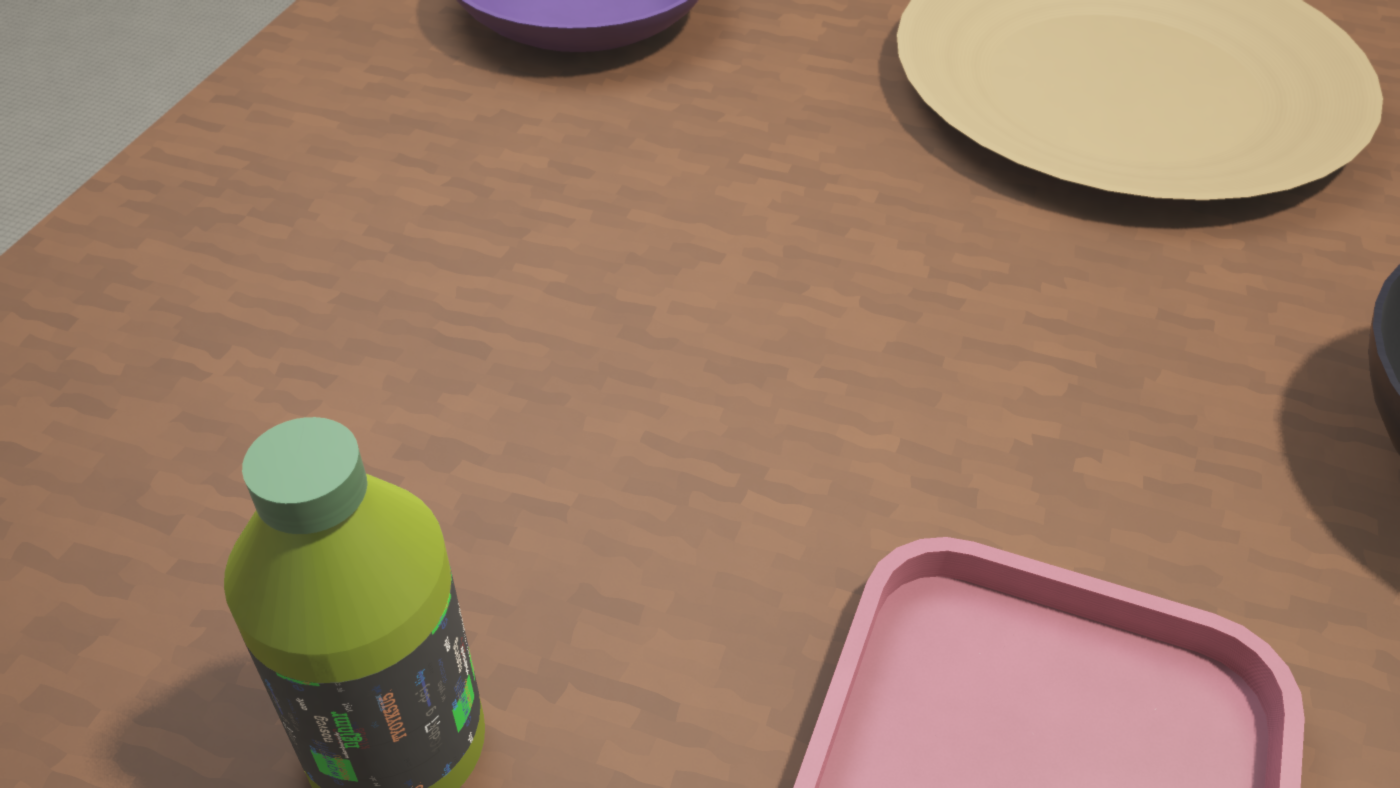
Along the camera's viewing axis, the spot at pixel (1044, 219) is 64.4 cm out.
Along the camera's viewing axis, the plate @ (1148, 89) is 72.1 cm out.
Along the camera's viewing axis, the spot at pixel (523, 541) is 49.9 cm out.
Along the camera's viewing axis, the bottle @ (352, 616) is 34.3 cm out.
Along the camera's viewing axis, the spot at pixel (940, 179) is 66.7 cm out.
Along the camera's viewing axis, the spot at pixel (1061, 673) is 45.7 cm out.
